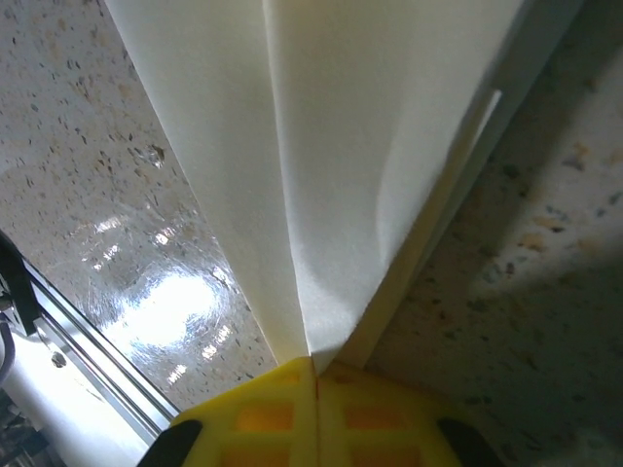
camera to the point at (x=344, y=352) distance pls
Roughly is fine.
approx. 83mm
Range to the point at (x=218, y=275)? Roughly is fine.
approx. 102mm
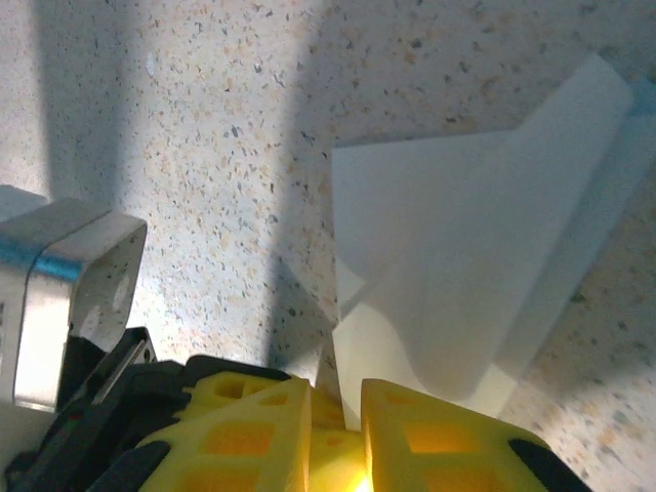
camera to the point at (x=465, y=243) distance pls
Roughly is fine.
approx. 104mm
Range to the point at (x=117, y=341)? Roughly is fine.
approx. 150mm
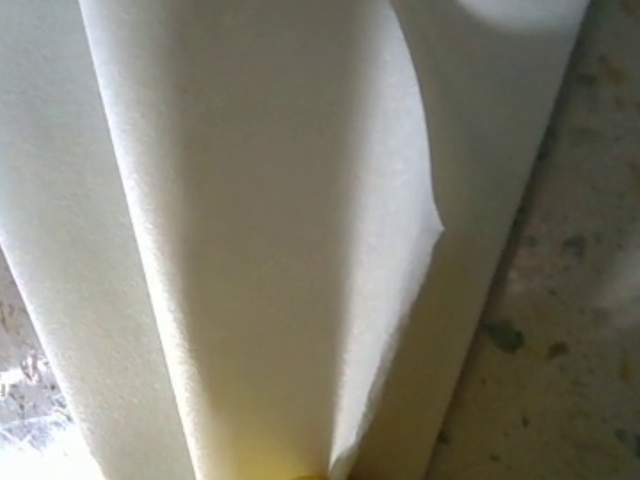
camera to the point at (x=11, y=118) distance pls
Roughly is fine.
approx. 117mm
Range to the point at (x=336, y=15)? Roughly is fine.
approx. 72mm
